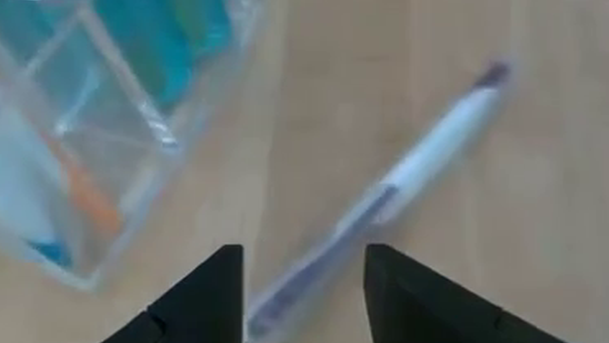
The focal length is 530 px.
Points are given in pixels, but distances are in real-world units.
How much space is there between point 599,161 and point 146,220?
14.9 cm

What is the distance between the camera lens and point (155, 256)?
0.580ft

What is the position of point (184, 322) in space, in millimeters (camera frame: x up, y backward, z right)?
(-20, -70, -16)

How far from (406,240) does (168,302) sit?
0.107 meters

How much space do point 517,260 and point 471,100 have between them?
2.07 inches

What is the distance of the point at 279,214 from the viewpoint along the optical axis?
0.587ft

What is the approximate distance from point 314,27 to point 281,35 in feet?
0.044

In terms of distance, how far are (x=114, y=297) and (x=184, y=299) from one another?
0.107 meters

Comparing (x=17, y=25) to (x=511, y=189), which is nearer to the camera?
(x=17, y=25)

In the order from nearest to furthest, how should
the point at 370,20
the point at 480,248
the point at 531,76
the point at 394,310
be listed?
1. the point at 394,310
2. the point at 480,248
3. the point at 531,76
4. the point at 370,20

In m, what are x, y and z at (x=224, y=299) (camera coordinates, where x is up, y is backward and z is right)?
(-0.019, -0.080, -0.012)

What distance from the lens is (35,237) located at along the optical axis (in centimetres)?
16.2

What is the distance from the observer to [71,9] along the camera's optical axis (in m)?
0.139

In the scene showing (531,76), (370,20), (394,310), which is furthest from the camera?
(370,20)

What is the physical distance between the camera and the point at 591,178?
173mm

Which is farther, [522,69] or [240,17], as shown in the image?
[240,17]

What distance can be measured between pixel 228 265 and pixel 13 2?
0.101 meters

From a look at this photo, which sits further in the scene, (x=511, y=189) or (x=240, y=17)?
(x=240, y=17)

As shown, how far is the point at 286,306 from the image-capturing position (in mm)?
159

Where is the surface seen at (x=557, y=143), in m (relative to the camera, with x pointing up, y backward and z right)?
(0.009, -0.180, 0.081)

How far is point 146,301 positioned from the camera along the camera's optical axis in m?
0.170

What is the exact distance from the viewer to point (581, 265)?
0.529 ft

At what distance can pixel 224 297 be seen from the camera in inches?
3.15
